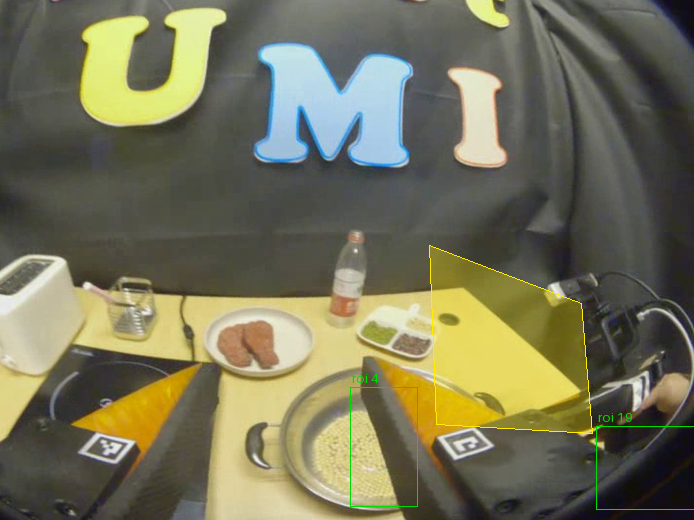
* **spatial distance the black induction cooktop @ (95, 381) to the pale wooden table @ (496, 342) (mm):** 778
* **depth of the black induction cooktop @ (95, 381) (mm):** 322
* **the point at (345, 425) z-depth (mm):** 403
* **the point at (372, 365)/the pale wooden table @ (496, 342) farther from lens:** pale wooden table @ (496, 342)
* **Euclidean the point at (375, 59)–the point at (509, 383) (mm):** 809
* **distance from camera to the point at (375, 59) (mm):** 565
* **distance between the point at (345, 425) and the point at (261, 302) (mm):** 425
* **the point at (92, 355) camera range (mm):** 368
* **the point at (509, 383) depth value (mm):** 512
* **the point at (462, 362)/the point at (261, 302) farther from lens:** point at (261, 302)
